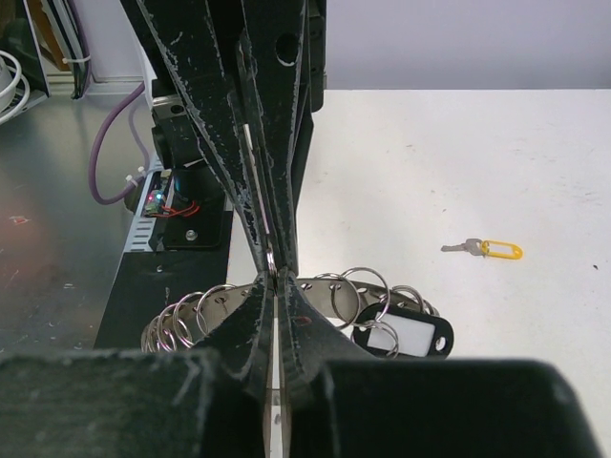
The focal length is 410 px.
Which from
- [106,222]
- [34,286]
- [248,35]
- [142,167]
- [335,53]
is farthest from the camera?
[335,53]

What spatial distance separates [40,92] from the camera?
0.660 meters

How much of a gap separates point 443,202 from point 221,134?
1.522ft

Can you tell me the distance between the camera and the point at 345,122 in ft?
2.177

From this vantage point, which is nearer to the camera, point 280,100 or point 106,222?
point 280,100

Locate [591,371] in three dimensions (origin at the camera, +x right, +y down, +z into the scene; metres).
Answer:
(0.270, 0.135, 0.403)

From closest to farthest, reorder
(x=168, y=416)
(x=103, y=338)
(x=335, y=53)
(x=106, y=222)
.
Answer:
1. (x=168, y=416)
2. (x=103, y=338)
3. (x=106, y=222)
4. (x=335, y=53)

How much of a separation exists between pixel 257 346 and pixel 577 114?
791 millimetres

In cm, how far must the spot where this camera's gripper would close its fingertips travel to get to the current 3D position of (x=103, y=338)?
33.7

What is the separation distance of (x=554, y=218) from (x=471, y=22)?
1.295 ft

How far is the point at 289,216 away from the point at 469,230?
0.423 m

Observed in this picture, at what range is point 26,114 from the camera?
658mm

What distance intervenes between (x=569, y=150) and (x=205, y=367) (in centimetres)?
73.1

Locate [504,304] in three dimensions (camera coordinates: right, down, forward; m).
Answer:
(0.211, 0.081, 0.450)

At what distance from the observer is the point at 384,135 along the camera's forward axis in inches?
25.32

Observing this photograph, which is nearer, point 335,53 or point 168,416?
point 168,416

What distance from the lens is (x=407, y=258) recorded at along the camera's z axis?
1.600ft

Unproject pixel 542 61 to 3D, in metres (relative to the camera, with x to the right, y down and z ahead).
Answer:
(0.431, -0.305, 0.775)

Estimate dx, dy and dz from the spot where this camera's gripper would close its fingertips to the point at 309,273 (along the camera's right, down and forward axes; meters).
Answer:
(0.014, 0.031, 0.320)

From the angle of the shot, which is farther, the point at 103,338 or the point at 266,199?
the point at 103,338

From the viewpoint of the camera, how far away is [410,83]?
813mm

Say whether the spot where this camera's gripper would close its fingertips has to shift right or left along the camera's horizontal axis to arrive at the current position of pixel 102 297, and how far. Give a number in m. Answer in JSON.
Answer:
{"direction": "left", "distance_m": 0.213}

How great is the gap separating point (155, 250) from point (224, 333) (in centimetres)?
42.4

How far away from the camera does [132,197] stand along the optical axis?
541 millimetres

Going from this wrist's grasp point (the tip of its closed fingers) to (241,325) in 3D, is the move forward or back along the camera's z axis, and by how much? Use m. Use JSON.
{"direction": "back", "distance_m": 0.057}

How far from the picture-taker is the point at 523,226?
527mm

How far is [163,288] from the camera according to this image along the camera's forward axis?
1.467 ft
